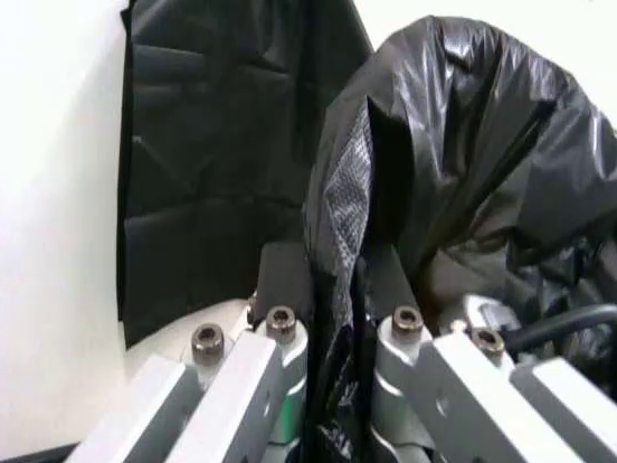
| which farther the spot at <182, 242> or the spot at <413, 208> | the spot at <182, 242> |
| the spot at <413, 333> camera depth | 8.7 centimetres |
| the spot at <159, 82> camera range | 31.4 centimetres |
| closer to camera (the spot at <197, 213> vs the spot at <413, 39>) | the spot at <413, 39> |
